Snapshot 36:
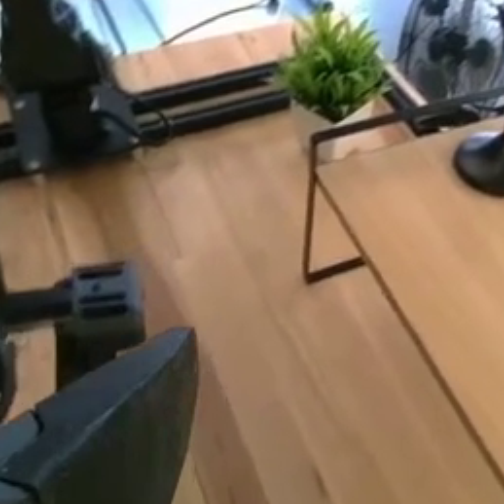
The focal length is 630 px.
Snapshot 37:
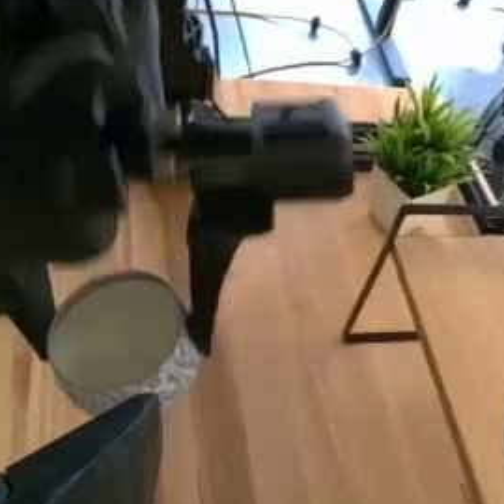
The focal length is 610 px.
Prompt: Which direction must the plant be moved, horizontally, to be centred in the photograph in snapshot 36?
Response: Left

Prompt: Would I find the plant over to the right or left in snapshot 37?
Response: Right

